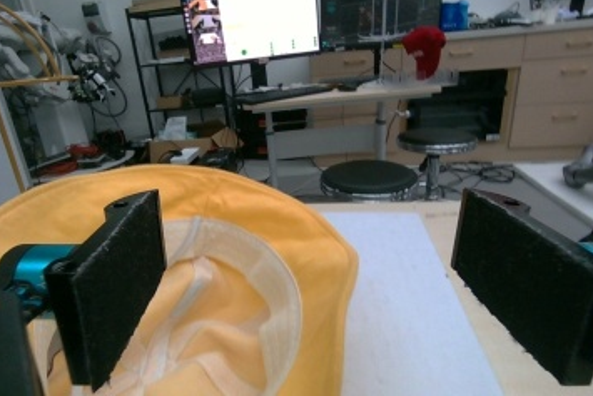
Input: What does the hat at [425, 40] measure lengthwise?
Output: About 0.6 feet.
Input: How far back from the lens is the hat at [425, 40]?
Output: About 4.6 feet.
